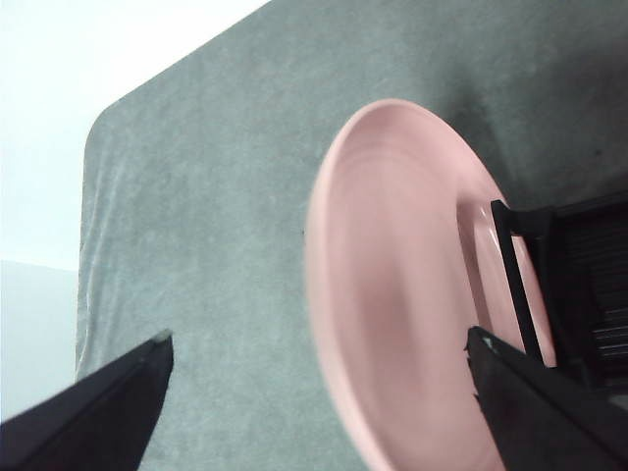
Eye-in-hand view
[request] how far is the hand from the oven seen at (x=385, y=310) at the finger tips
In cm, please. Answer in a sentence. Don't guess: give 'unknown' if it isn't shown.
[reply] unknown
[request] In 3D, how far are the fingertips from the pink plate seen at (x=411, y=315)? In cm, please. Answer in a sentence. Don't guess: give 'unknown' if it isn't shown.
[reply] The distance from the fingertips to the pink plate seen at (x=411, y=315) is 11.0 cm.
